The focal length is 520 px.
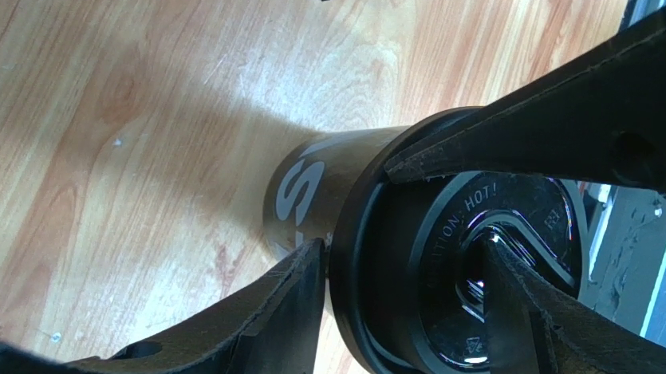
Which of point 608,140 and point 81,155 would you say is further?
point 81,155

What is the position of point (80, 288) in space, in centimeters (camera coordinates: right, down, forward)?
(-8.6, 3.5, 19.1)

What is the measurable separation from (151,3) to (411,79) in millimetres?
118

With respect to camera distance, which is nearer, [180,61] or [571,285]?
[571,285]

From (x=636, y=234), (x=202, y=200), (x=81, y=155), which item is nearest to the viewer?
(x=81, y=155)

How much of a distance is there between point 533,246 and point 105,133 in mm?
146

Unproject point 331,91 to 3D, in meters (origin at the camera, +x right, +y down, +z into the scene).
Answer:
(0.000, -0.042, 0.229)

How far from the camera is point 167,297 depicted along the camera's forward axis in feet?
0.68

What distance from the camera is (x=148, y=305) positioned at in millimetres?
203

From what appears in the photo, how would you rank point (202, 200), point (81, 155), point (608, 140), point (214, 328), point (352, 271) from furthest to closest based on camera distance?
1. point (202, 200)
2. point (81, 155)
3. point (352, 271)
4. point (214, 328)
5. point (608, 140)

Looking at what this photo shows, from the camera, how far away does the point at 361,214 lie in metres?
0.13

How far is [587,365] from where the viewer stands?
61 millimetres

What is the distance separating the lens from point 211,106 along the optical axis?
0.20m

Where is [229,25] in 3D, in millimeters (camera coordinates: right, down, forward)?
(-39, -61, 204)

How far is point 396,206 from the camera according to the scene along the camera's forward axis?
130mm

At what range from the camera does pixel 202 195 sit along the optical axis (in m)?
0.21

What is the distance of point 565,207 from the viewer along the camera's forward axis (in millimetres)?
149

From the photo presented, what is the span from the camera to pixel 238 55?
207mm

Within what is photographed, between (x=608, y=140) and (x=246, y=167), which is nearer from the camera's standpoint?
(x=608, y=140)

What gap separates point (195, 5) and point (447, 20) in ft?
0.41

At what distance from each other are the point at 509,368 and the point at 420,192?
4.7 centimetres

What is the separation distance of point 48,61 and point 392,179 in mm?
120

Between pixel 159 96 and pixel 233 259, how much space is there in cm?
6.9
